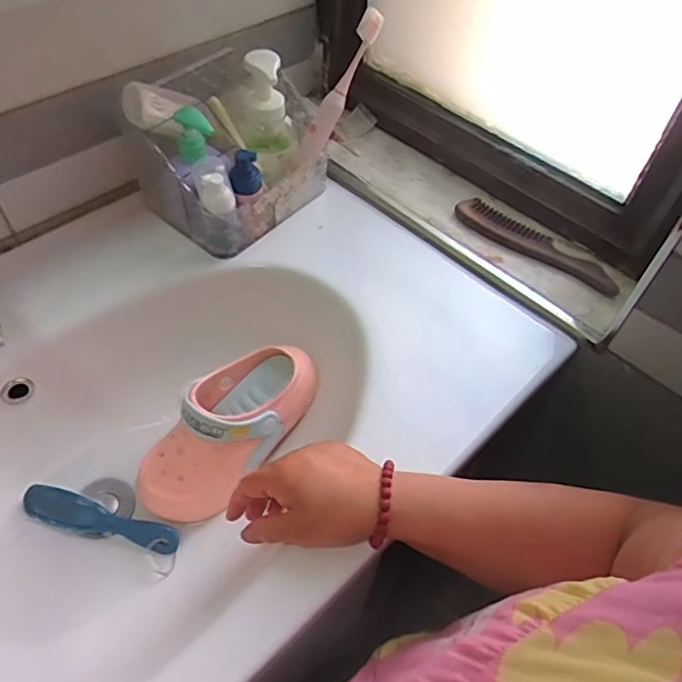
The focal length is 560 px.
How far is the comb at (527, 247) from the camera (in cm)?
61.6
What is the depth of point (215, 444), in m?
0.530
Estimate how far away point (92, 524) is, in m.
0.551
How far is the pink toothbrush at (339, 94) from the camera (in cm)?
62.5
